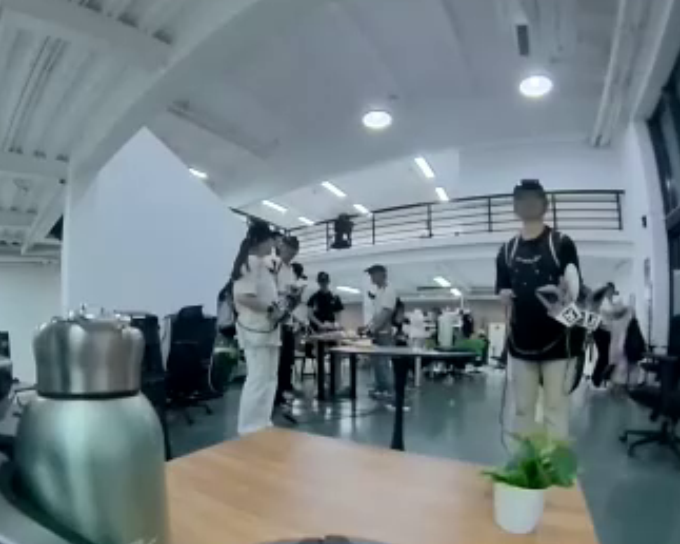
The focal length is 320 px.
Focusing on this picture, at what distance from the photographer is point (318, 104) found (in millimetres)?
3776

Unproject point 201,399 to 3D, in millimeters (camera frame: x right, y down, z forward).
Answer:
(-1569, 1348, 3148)

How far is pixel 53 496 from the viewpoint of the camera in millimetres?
112

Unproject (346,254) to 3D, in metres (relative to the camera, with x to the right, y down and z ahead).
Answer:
(0.121, -0.346, 6.245)

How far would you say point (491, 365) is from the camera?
579.0cm

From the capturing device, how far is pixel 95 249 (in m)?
2.463

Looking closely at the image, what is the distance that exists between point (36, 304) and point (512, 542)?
659.3 cm

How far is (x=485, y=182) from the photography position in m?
5.479

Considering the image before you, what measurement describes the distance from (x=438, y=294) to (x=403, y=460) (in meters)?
5.641

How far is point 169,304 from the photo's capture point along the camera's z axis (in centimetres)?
306.8

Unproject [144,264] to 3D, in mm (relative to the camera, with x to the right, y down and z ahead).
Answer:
(-1888, -164, 2879)

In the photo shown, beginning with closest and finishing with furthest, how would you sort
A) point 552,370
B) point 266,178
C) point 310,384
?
point 552,370 < point 310,384 < point 266,178

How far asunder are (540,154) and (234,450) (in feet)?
20.096

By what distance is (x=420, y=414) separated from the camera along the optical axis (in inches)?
122.72

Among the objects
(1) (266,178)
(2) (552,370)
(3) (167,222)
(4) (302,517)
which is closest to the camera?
(4) (302,517)

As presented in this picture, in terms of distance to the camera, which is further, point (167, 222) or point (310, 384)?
point (310, 384)

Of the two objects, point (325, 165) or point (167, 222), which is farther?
point (325, 165)

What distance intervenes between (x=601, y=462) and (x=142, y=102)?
411.9 centimetres

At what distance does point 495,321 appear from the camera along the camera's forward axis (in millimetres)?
5822

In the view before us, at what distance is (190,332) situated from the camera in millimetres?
3047

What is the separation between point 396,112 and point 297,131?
1288mm

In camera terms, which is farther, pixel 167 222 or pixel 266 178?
pixel 266 178

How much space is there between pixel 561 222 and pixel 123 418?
6.502 m
